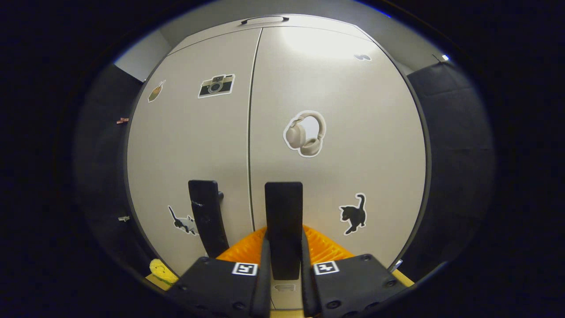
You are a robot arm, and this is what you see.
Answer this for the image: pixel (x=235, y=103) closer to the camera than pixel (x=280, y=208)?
no
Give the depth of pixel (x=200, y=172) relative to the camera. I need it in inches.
5.6
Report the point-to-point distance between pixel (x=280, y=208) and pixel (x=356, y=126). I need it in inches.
5.1
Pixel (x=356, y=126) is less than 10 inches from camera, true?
yes
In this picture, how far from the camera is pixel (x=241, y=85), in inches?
5.7
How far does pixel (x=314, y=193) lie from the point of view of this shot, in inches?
5.7
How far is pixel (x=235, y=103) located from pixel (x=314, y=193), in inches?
5.7
